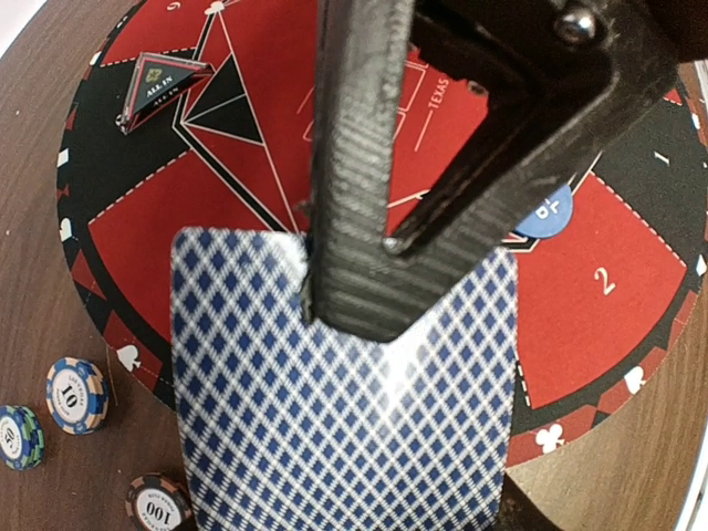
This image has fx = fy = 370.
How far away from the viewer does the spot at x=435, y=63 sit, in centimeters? Roughly 7.6 cm.
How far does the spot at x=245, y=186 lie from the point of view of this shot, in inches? Roughly 7.1 in.
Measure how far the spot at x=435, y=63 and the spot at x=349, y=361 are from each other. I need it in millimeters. Roughly 68 mm.
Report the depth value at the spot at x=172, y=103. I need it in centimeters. Roughly 19.4 cm.
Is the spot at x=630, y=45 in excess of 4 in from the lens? No.
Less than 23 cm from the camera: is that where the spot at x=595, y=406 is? Yes.
